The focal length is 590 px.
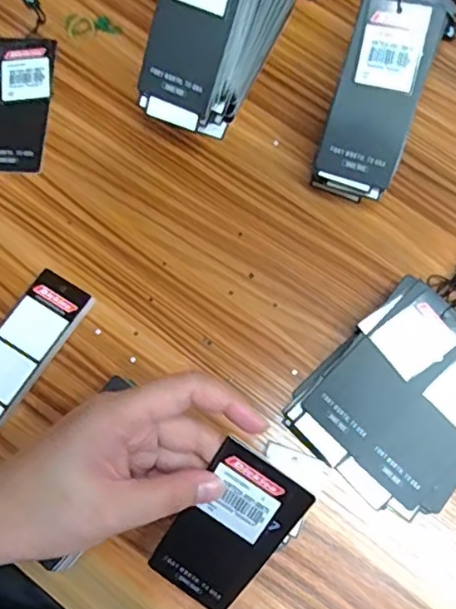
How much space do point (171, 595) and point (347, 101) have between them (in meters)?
0.321

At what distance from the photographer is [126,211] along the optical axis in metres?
0.426

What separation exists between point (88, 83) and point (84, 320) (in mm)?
190

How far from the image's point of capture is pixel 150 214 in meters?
0.424

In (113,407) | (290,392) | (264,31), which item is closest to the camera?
(113,407)

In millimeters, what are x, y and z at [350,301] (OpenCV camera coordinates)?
(83, -2, 396)

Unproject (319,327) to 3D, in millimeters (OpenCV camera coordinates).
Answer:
(62, 16, 391)

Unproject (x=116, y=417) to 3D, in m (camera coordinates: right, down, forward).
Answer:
(-0.047, 0.048, 0.253)

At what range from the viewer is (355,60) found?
368mm

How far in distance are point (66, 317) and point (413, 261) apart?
0.236 m

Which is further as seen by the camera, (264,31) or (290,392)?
(264,31)

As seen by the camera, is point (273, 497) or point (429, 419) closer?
point (273, 497)

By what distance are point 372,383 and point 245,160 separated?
0.612ft

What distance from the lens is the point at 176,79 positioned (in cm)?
39.3

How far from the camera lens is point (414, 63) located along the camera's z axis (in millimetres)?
362

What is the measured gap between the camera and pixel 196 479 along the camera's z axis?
268 mm

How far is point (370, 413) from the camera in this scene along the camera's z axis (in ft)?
1.160

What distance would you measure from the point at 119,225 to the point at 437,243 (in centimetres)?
22.0

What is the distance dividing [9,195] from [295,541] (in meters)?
0.306

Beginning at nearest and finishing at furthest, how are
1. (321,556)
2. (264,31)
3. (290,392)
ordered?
(321,556)
(290,392)
(264,31)

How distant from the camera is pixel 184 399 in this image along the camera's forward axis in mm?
258

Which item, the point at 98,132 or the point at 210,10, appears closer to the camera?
the point at 210,10

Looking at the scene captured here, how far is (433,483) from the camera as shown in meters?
0.346
